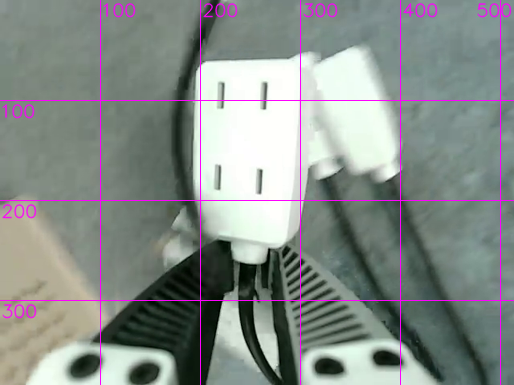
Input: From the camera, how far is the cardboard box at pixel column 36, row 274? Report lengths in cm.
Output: around 28.5 cm
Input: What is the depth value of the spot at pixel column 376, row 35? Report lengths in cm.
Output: around 16.4 cm
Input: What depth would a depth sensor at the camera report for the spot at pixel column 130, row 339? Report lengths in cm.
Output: around 8.3 cm
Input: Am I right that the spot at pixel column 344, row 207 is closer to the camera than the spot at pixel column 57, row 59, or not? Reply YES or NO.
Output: YES
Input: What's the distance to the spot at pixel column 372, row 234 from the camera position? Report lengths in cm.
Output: around 18.9 cm
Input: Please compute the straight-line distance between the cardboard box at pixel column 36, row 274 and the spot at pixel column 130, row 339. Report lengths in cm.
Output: around 24.7 cm
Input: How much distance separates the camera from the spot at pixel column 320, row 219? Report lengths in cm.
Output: around 20.1 cm
